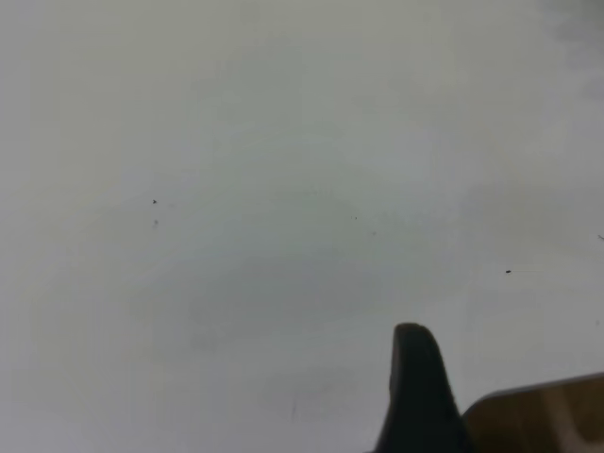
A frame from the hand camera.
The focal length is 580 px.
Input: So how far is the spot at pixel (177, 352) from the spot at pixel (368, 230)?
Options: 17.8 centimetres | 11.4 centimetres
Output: 17.8 centimetres
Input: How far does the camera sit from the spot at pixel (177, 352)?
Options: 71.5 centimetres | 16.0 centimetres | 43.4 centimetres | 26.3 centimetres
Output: 43.4 centimetres
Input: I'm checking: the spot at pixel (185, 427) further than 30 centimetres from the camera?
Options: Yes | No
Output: Yes
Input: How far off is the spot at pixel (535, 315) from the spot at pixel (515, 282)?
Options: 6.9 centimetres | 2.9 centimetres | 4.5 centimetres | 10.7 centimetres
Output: 2.9 centimetres
